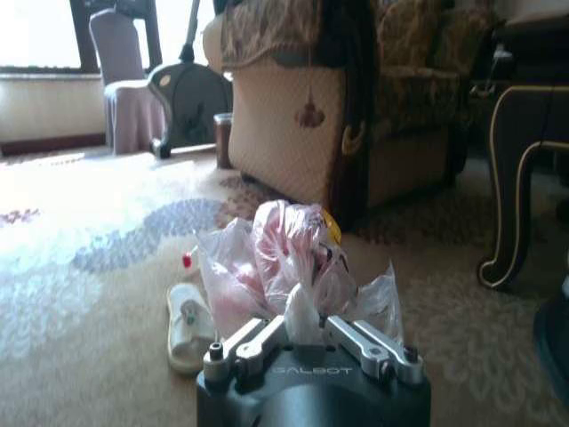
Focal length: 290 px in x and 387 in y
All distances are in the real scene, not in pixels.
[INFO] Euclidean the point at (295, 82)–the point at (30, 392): 1036 millimeters.
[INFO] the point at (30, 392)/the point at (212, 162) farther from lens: The point at (212, 162).
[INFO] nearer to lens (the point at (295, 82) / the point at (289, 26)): The point at (289, 26).
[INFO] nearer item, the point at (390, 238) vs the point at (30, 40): The point at (390, 238).
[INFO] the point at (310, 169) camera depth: 1116 millimeters.
